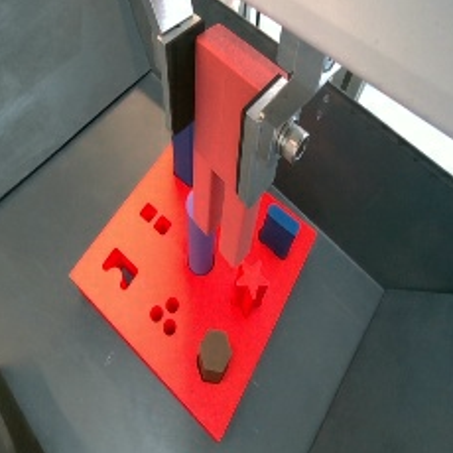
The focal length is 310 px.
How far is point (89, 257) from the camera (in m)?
0.39
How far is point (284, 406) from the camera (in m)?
0.37
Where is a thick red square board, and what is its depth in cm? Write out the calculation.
Pixel: (154, 251)
Edges: (94, 242), (270, 334)
Size in pixels = sqrt((270 - 94)^2 + (334 - 242)^2) = 199 px
Real size: about 23.6 cm
Distance = focal length * real size / size in pixels = 310 * 23.6 / 199 = 36.8 cm
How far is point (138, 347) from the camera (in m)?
0.35
